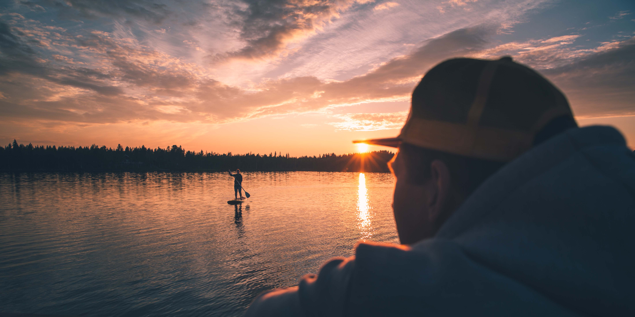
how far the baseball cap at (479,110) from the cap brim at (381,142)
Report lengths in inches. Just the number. 6.9
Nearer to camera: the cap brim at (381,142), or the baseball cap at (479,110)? baseball cap
